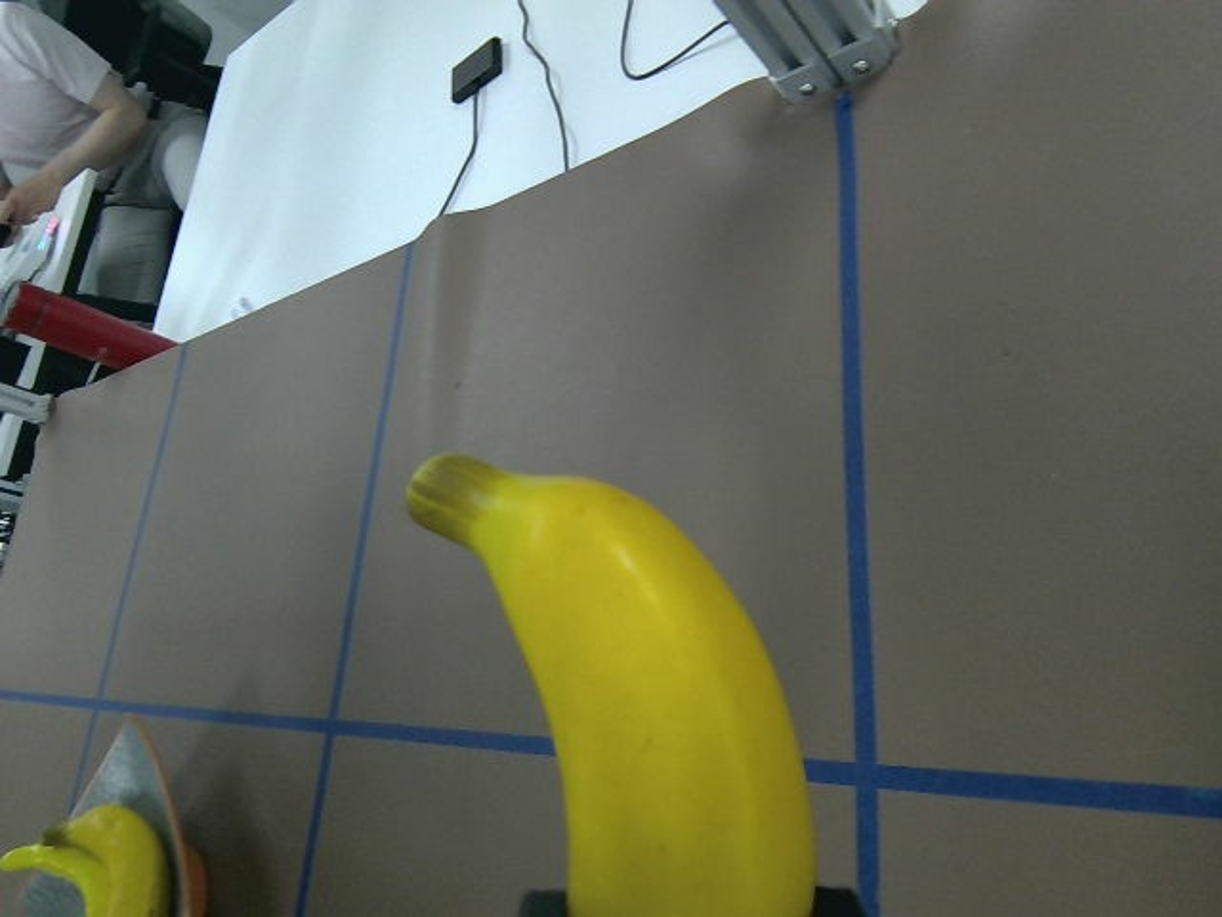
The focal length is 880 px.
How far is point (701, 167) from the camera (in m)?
0.627
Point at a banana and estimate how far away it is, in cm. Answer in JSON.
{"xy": [655, 679], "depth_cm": 13.8}
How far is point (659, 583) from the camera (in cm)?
14.4
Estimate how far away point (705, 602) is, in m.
0.145
